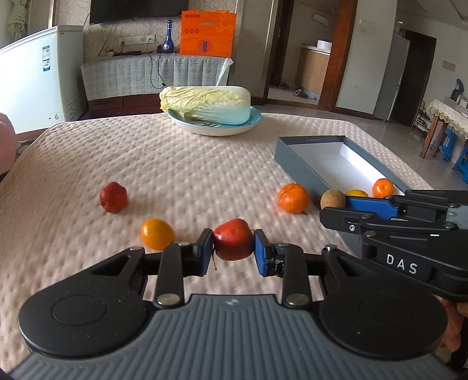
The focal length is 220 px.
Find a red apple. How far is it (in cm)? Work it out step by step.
Pixel: (232, 239)
Endpoints: (231, 219), (234, 260)
Size in pixels = √((234 − 231)² + (260 − 219)²) = 41 px
Actual size ≈ 2.8 cm
Distance from the camera = focal length × actual size ÷ size in pixels = 220 × 2.8 ÷ 41 = 15.0 cm
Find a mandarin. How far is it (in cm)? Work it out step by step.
Pixel: (293, 198)
Endpoints: (282, 187), (305, 210)
Size in pixels = √((305 − 282)² + (210 − 187)²) = 33 px
Actual size ≈ 4.2 cm
Distance from the camera = focal length × actual size ÷ size in pixels = 220 × 4.2 ÷ 33 = 28.0 cm
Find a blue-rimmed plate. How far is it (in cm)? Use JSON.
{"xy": [216, 129], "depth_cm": 39.7}
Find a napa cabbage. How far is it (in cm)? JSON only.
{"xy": [206, 104], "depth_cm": 42.1}
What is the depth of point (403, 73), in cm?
236.7
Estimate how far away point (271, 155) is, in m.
0.391
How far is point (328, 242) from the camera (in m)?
0.238
